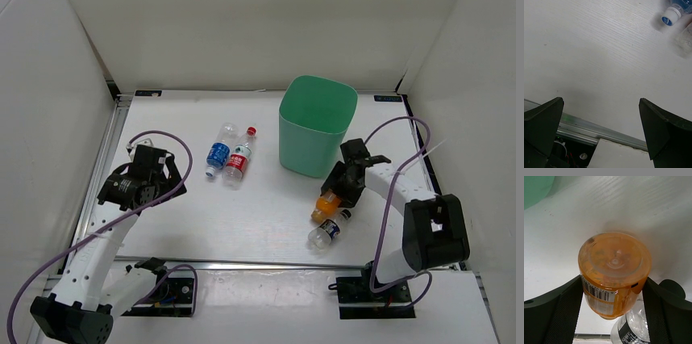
Q: How far does the orange bottle located at (614, 263) sit to either side of the jaws in mm? Number only. Use signs: + is right.
A: +2
Q: Report fingertip-to-bin located at (525, 190) range. (in mm) Number only.
A: 105
